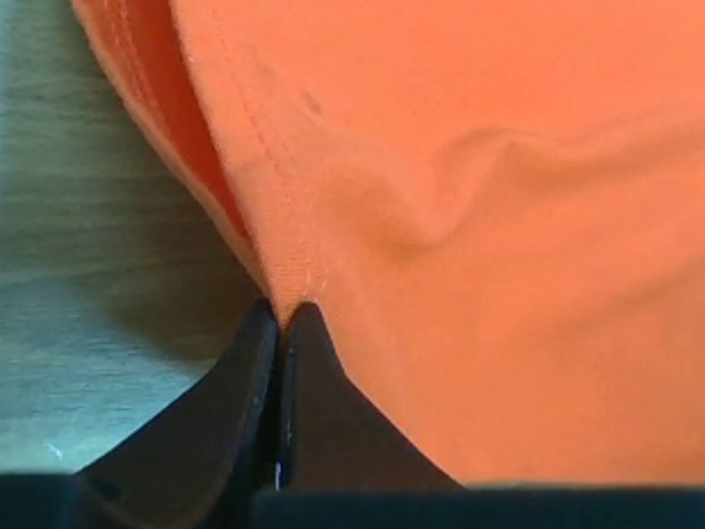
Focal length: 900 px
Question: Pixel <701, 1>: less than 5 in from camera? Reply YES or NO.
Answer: NO

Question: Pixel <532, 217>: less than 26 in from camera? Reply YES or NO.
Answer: YES

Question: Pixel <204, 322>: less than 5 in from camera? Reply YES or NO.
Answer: NO

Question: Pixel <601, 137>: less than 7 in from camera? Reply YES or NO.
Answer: NO

